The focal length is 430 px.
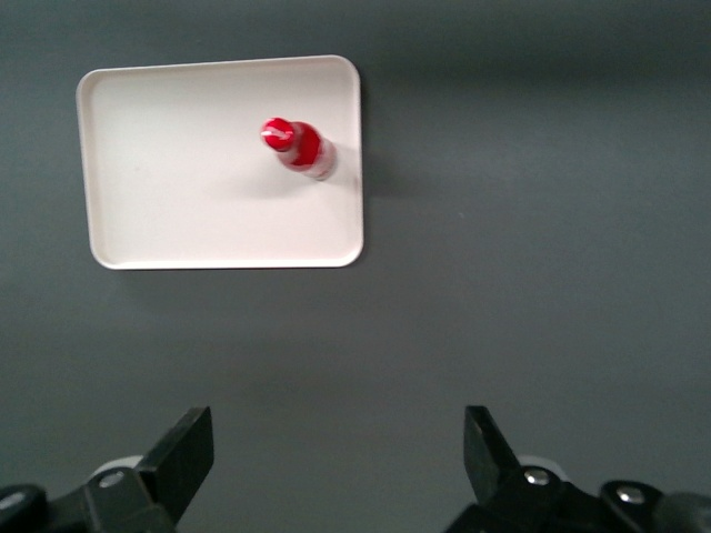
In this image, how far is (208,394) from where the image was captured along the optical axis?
611 millimetres

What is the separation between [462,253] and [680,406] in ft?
1.159

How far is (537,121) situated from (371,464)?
0.512 meters

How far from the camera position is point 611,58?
0.520m

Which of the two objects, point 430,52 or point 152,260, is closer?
point 430,52

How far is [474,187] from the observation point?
55.0 centimetres

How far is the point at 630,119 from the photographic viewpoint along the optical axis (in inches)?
20.71

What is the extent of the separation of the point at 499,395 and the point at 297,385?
0.910ft

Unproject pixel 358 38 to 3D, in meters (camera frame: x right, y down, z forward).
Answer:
(-0.003, -0.291, 0.541)

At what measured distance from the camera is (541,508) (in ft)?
0.277

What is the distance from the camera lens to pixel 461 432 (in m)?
0.588

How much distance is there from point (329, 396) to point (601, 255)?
1.336 feet

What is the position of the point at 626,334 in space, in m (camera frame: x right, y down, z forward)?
(0.347, 0.089, 0.555)

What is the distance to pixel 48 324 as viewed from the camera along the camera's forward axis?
2.036 feet

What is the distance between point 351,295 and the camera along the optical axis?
0.579 metres

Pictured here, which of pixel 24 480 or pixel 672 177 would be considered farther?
pixel 24 480

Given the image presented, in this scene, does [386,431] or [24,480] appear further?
[24,480]

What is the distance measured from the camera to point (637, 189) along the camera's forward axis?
1.754 feet

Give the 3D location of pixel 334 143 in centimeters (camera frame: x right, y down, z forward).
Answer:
(-3.4, -16.1, 55.8)

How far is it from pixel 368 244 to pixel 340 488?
0.352 m

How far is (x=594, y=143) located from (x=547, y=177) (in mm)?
70
